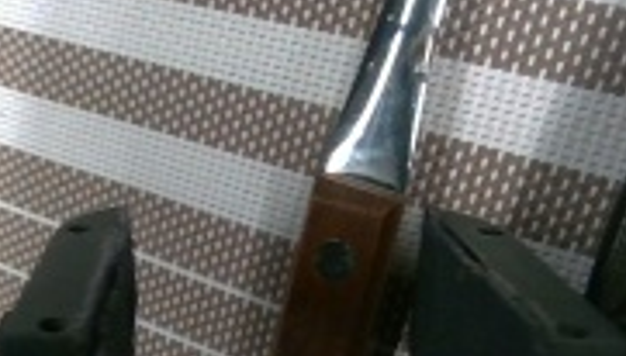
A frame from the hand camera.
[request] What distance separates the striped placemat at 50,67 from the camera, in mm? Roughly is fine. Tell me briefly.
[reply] About 137 mm from the camera.
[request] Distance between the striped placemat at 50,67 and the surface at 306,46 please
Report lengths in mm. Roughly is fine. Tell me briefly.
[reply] About 51 mm.
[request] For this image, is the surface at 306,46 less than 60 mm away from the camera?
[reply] no
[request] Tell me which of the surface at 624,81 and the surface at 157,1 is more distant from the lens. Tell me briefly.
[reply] Probably the surface at 157,1.
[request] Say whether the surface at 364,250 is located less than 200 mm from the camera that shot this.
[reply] yes
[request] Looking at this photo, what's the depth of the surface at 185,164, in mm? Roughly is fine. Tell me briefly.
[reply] Looks like 130 mm.
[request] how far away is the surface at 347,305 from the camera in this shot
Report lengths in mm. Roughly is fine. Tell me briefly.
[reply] It's 94 mm away.
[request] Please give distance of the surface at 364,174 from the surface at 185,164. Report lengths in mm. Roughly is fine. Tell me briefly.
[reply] Somewhere around 47 mm.
